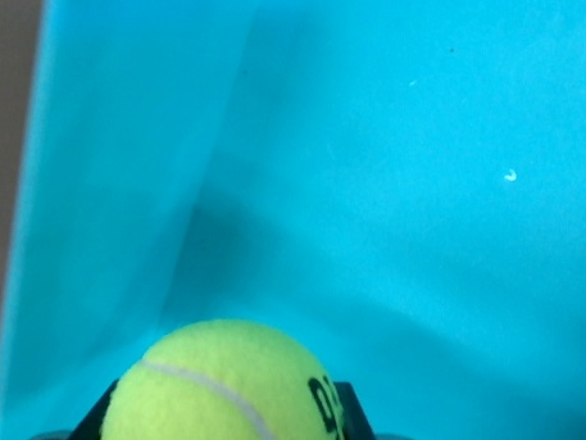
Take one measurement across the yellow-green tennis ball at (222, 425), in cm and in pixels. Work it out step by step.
Real size: about 5.9 cm
Edge pixels: (103, 425), (341, 425)
Size in the image = 341 - 103 = 238 px
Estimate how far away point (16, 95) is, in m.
0.234
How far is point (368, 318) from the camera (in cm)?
21.5
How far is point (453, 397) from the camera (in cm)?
21.5
